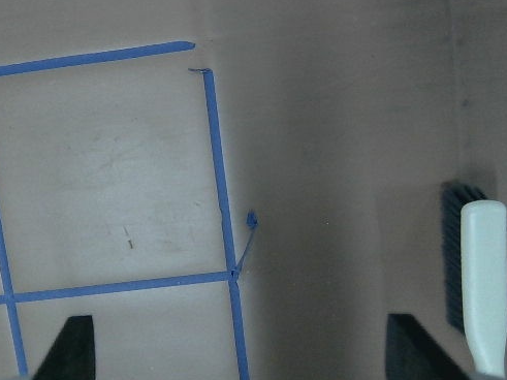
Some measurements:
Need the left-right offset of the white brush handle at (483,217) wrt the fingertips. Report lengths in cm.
Right 23.1cm.
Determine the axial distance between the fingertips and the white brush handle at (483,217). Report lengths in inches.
About 10.4in.
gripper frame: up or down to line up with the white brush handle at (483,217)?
Down.
